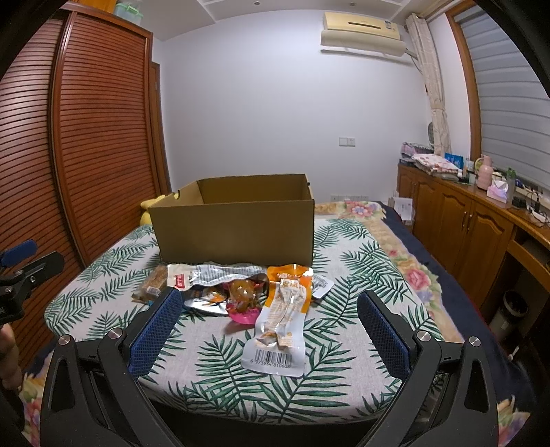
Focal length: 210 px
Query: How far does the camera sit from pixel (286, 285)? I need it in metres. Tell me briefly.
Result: Measured from the camera, pixel (286, 285) is 0.274 metres away.
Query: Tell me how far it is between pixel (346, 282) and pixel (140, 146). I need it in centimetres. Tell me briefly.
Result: A string stretched from pixel (346, 282) to pixel (140, 146) would measure 128.7 centimetres.
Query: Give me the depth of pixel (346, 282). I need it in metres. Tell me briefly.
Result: Pixel (346, 282) is at a depth of 0.321 metres.
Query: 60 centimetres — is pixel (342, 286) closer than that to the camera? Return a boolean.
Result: true
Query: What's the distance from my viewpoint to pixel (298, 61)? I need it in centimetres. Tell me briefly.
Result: From where the picture was taken, pixel (298, 61) is about 160.8 centimetres away.
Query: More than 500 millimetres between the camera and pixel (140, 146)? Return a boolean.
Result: true
